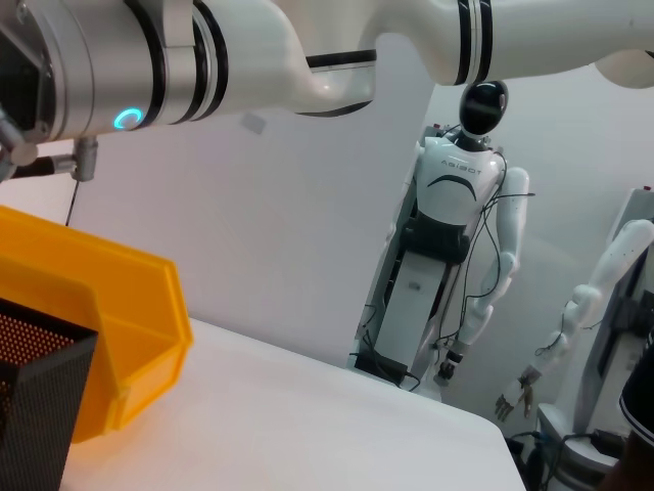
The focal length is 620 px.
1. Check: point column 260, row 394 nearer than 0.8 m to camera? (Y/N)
Y
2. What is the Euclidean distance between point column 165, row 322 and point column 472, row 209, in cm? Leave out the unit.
196.6
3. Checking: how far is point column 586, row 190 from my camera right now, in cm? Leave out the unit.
273.0
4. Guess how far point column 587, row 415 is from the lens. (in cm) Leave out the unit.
256.1
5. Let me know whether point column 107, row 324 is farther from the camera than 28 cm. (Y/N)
Y
